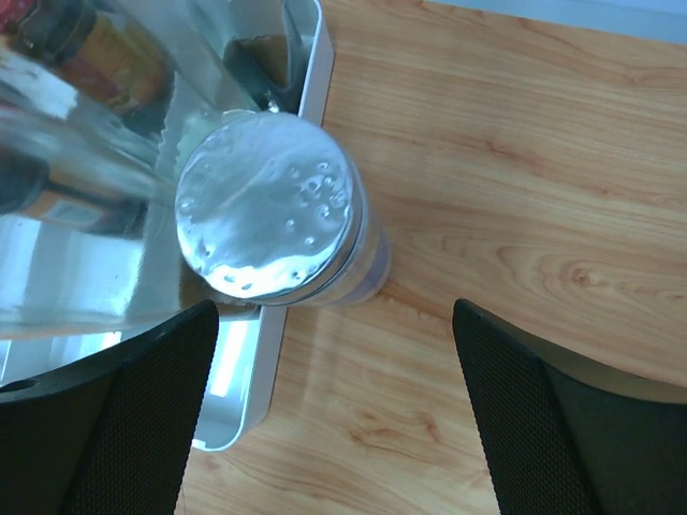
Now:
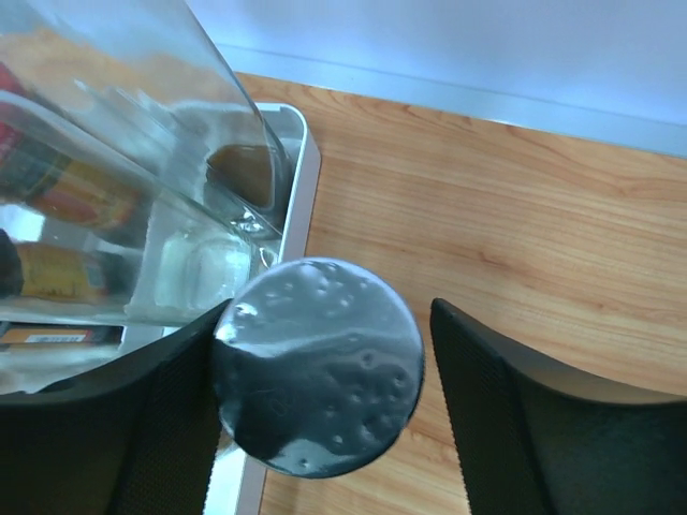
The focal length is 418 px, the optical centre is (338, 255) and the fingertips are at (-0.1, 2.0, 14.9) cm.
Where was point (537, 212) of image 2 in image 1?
[546, 104]
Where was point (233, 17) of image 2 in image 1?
out of view
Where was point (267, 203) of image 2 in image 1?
[284, 84]
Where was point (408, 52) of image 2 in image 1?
out of view
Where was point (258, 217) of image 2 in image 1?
[275, 98]
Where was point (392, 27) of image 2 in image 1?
out of view
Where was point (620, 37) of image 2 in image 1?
out of view
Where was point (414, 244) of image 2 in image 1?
[425, 135]
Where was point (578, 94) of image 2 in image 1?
out of view
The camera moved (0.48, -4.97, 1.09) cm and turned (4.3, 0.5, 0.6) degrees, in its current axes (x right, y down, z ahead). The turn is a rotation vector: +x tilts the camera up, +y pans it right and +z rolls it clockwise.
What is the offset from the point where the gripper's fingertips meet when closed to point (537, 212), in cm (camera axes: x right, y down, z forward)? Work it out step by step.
In image 1: (546, 104)
Lens distortion: small
Without the rotation = (546, 104) rotated by (-4.3, -0.5, -0.6) degrees = (535, 137)
Parallax in y = 137 - 212 = -75 px
Pixels from centre = 137 - 255 = -118 px
Depth = (focal length * move down - pixels from centre * move ahead) / parallax = (418 * (-4.97) - (-118) * 1.09) / (-75) = (-2077.46 - (-128.62)) / (-75) = -1948.84 / (-75) = 26.0 cm
Right of the camera = (x - centre x) * depth / focal length = (537 - 338) * 26.0 / 418 = 12.4 cm
Down from the camera = (y - centre y) * depth / focal length = (212 - 255) * 26.0 / 418 = -2.7 cm
From the fingertips = (right, down, depth) - fingertips = (12.4, -2.7, 26.0) - (-0.1, 2.0, 14.9) = (12.5, -4.7, 11.1) cm
Between the fingers? no
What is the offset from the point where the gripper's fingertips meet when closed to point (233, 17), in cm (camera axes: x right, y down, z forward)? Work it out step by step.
In image 1: out of view, so can't triangulate
Depth ≈ 29.5 cm
Right of the camera ≈ -7.5 cm
Down from the camera ≈ -17.0 cm
From the fingertips = (right, down, depth) - fingertips = (-7.5, -17.0, 29.5) - (-0.1, 2.0, 14.9) = (-7.4, -19.0, 14.6) cm
Between the fingers? no
